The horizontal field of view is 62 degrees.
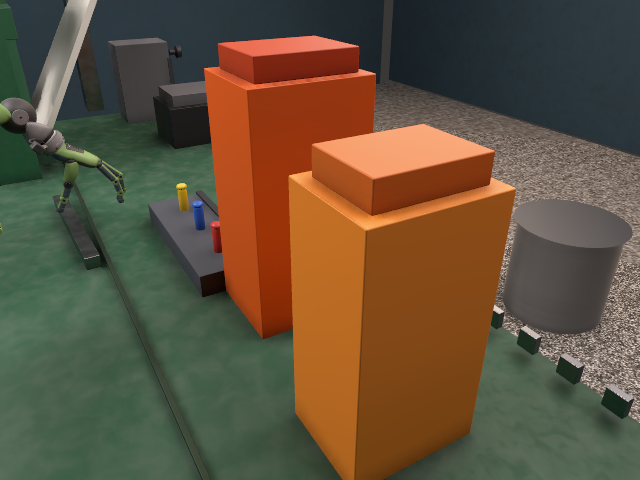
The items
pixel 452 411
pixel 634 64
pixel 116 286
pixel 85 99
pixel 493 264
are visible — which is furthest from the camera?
pixel 634 64

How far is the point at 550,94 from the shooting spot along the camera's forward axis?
5051 millimetres

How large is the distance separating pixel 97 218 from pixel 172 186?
258 millimetres

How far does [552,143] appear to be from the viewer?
472.7 cm

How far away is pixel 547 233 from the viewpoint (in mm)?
2233

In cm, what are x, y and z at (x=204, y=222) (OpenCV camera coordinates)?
(-26.4, -4.0, 121.1)

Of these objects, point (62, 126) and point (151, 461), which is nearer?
point (151, 461)

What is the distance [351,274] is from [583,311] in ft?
6.89

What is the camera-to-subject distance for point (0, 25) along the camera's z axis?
1413mm

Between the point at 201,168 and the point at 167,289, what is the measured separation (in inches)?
27.55

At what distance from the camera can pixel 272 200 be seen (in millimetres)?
833

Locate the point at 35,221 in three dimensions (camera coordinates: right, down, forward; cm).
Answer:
(-73.1, -4.8, 136.3)

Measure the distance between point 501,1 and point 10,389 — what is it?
18.509ft

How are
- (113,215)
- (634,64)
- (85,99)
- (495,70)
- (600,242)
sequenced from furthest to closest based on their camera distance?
(495,70)
(634,64)
(600,242)
(85,99)
(113,215)

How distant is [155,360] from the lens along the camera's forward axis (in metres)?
0.88

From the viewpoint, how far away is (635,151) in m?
4.48

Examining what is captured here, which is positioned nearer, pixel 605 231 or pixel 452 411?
pixel 452 411

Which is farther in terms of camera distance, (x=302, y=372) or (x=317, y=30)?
(x=317, y=30)

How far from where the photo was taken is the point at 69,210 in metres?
1.35

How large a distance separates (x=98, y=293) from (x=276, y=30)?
5.42 meters

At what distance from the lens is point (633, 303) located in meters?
2.56

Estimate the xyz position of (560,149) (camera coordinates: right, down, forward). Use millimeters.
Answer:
(2077, -782, 4582)

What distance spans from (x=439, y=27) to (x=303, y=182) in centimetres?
615.3
